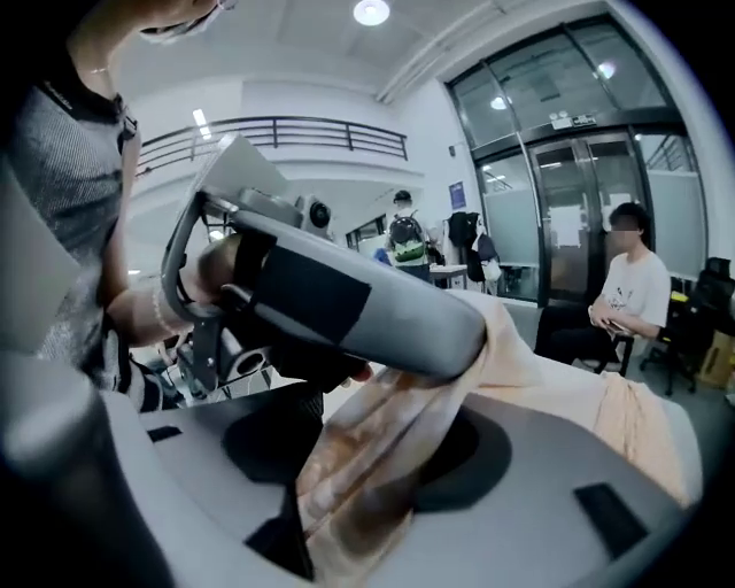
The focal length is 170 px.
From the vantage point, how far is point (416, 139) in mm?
2652

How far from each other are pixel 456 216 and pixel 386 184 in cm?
130.7

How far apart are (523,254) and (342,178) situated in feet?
9.80

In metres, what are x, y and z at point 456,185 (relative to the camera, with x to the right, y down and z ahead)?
(1.509, -1.896, 2.409)

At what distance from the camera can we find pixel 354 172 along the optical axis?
2337 millimetres

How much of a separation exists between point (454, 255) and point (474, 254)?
0.34 m

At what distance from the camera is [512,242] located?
219.8 centimetres

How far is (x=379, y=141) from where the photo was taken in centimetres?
261.4

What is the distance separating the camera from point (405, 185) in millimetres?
2797

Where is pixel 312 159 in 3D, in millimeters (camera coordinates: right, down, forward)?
(-739, -1943, 1973)

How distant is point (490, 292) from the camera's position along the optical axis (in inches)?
99.63

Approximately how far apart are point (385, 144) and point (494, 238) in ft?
8.72

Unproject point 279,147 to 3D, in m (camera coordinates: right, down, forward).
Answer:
(-1.271, -2.225, 1.912)

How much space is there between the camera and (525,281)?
217.1cm

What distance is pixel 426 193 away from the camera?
9.687 feet

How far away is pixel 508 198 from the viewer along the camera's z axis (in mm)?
2025

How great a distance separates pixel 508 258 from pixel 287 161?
3611 mm
